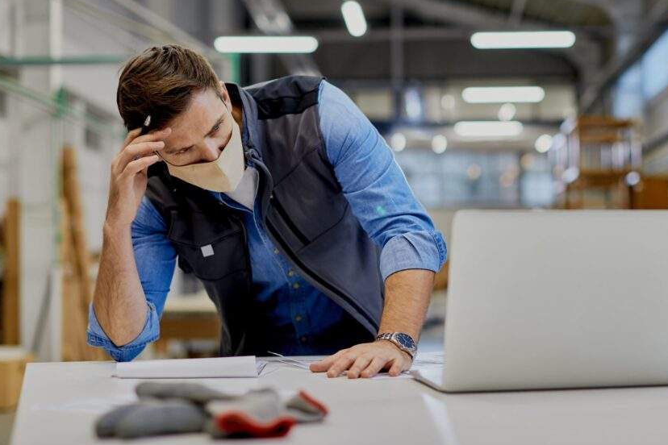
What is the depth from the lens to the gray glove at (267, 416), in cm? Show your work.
Opposite edges: (209, 418), (328, 409)
Actual size across the view ≈ 12.0 cm
Size in pixels = √((328 − 209)² + (418 − 409)²) = 119 px
Focal length ≈ 790 px
Depth = focal length × actual size / size in pixels = 790 × 12.0 / 119 = 79.7 cm
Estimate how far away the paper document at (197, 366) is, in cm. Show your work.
Opposite edges: (112, 371), (261, 367)
Actual size across the view ≈ 23.5 cm
Size in pixels = √((261 − 112)² + (371 − 367)²) = 149 px
Depth = focal length × actual size / size in pixels = 790 × 23.5 / 149 = 124.6 cm
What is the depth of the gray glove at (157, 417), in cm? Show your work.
Opposite edges: (94, 423), (205, 412)
Actual size across the view ≈ 11.3 cm
Size in pixels = √((205 − 94)² + (423 − 412)²) = 112 px
Depth = focal length × actual size / size in pixels = 790 × 11.3 / 112 = 79.7 cm
